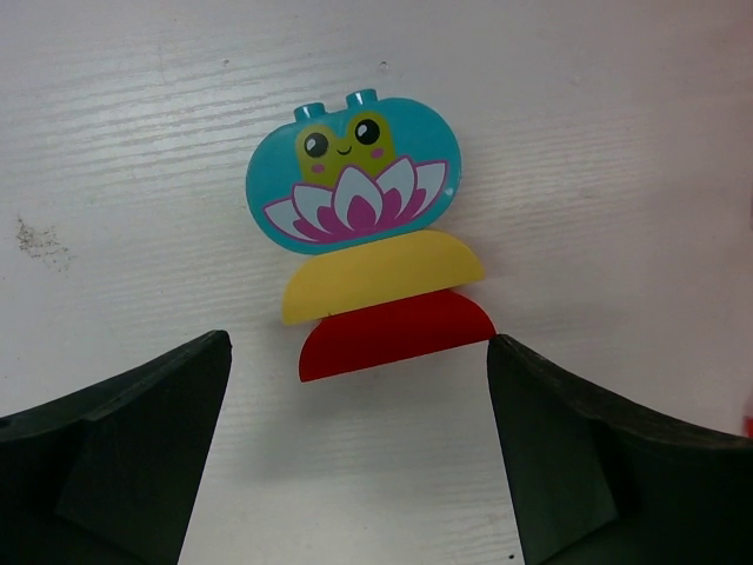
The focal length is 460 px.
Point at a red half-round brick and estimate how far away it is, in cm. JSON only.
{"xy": [394, 336], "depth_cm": 14.1}
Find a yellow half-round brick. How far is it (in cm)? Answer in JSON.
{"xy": [379, 274], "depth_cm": 13.6}
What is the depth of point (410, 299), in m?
0.139
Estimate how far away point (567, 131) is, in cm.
15.6
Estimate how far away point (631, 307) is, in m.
0.169
